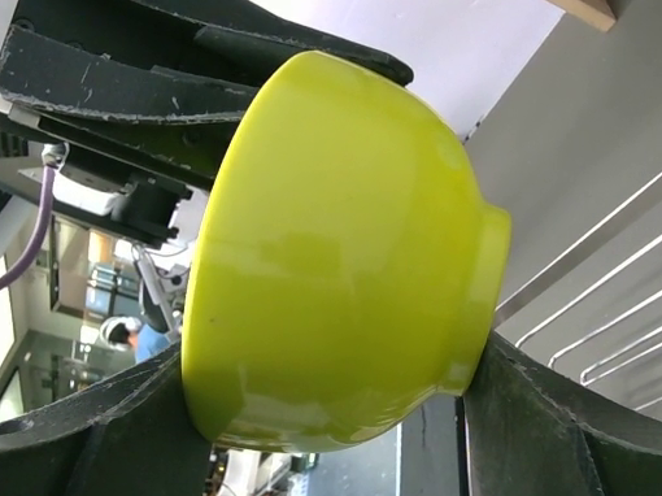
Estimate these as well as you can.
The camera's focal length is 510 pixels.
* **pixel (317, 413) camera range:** 10.5 cm
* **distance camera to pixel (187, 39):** 16.9 cm
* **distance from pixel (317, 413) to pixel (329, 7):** 71.0 cm
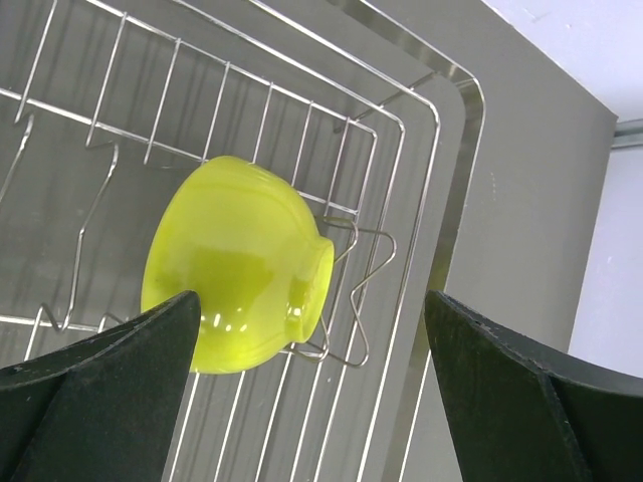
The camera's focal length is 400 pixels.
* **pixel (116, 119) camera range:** 23.2 cm
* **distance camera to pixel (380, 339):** 34.6 cm
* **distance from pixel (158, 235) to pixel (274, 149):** 14.3 cm
